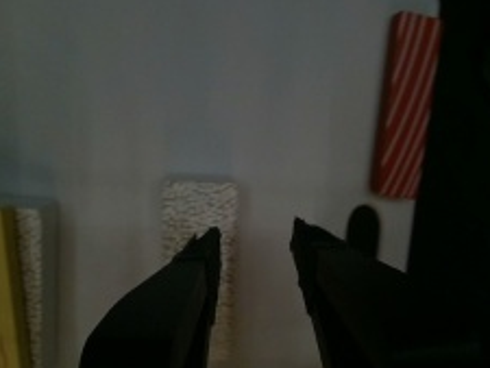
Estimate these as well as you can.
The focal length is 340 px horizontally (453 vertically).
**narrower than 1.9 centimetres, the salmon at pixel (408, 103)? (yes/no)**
no

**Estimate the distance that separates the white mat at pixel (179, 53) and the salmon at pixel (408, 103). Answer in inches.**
5.4 inches

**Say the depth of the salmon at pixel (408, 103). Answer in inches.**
8.1 inches

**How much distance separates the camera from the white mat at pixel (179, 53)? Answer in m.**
0.189 metres

